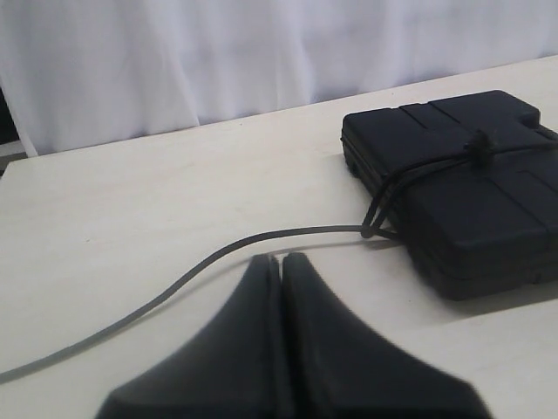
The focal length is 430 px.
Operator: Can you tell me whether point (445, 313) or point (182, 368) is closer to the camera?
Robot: point (182, 368)
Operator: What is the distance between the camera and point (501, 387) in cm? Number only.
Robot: 27.4
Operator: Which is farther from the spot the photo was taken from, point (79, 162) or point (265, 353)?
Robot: point (79, 162)
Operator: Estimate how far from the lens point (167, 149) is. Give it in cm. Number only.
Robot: 60.5
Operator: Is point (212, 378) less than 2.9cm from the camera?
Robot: Nope.
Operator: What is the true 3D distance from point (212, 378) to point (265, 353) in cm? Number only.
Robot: 1.1
